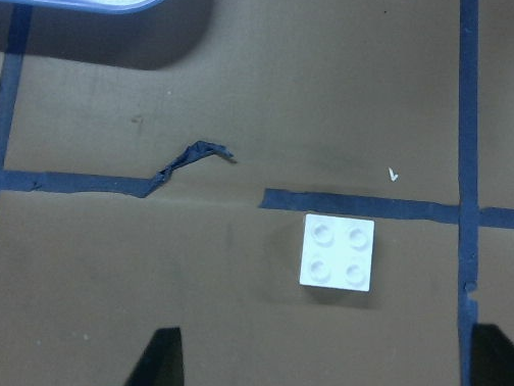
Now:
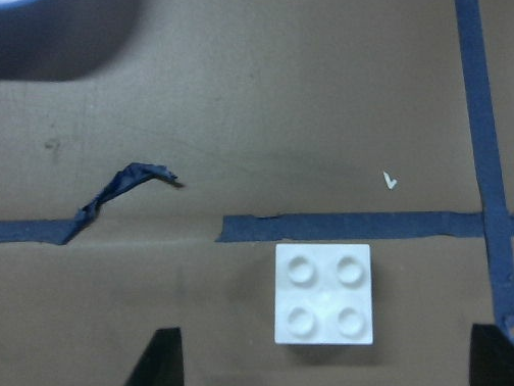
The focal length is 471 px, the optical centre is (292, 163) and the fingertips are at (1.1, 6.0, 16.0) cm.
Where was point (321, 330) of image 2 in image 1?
[333, 278]
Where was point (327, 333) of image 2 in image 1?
[337, 280]
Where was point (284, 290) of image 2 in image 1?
[309, 247]
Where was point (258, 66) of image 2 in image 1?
[301, 74]
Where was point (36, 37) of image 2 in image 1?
[128, 32]
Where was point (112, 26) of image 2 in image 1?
[189, 28]
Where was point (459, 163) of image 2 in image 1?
[446, 167]
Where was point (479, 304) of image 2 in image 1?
[449, 273]
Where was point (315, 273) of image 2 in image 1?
[333, 237]
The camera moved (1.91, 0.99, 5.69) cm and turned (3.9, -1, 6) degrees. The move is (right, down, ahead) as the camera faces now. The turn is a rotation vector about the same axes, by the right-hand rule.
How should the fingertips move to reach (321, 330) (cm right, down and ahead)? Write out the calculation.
Same point in image 1: (333, 278)
Lens distortion: small
With the camera's turn undone = (333, 278) rotated by (-3.9, 1, -6) degrees = (356, 307)
Parallax in x = 356 - 321 = 35 px
Pixels from centre = 356 - 292 = 64 px
Depth = (focal length × move right - pixels from centre × move ahead) / parallax = (471 × 1.91 - 64 × 5.69) / 35 = (899.61 - 364.16) / 35 = 535.45 / 35 = 15.3 cm
Right of the camera = (x - centre x) × depth / focal length = (321 - 292) × 15.3 / 471 = 0.9 cm
Down from the camera = (y - centre y) × depth / focal length = (330 - 163) × 15.3 / 471 = 5.4 cm
From the fingertips = (right, down, depth) - fingertips = (0.9, 5.4, 15.3) - (1.1, 6.0, 16.0) = (-0.2, -0.6, -0.7) cm
Between the fingers? yes
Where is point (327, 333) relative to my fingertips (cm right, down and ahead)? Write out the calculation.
Same point in image 1: (337, 280)
Lens distortion: small
With the camera's turn undone = (337, 280) rotated by (-3.9, 1, -6) degrees = (360, 309)
Parallax in x = 360 - 327 = 33 px
Pixels from centre = 360 - 292 = 68 px
Depth = (focal length × move right - pixels from centre × move ahead) / parallax = (471 × 1.91 - 68 × 5.69) / 33 = (899.61 - 386.92) / 33 = 512.69 / 33 = 15.5 cm
Right of the camera = (x - centre x) × depth / focal length = (327 - 292) × 15.5 / 471 = 1.2 cm
Down from the camera = (y - centre y) × depth / focal length = (333 - 163) × 15.5 / 471 = 5.6 cm
From the fingertips = (right, down, depth) - fingertips = (1.2, 5.6, 15.5) - (1.1, 6.0, 16.0) = (0.1, -0.4, -0.5) cm
Between the fingers? yes
